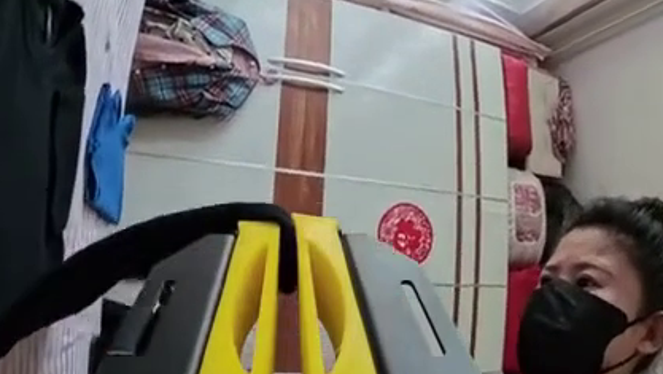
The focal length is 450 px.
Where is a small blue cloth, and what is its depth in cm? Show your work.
Location: (108, 126)
Edges: (98, 215), (116, 92)
Size in the image = sqrt((116 - 98)^2 + (215 - 92)^2) = 124 px
Real size: about 24.0 cm
Depth = focal length * real size / size in the image = 450 * 24.0 / 124 = 87.1 cm
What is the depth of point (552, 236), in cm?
220.9
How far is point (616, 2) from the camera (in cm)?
193.3
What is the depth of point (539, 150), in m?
2.293
